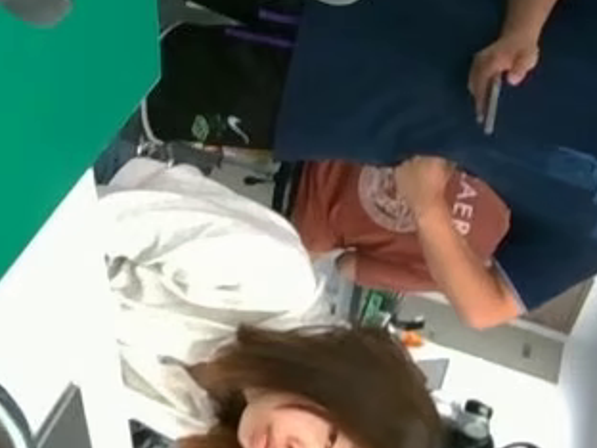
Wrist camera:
Give me the range from the camera to the spot at pixel (387,439). Tell me briefly. Answer: About 1.00 m from the camera.
What distance is there between the spot at pixel (284,108) and the spot at pixel (387,439)? Tell me briefly. Answer: 0.59 m
Guess how far the spot at pixel (284,108) is from the lens. Answer in a sentence. Answer: I'd estimate 1.38 m.
Depth reading at the spot at pixel (312,353)? Tell me briefly. Answer: About 1.04 m from the camera.
Depth to the spot at pixel (513,142), please. Answer in a sentence. Answer: I'd say 1.35 m.
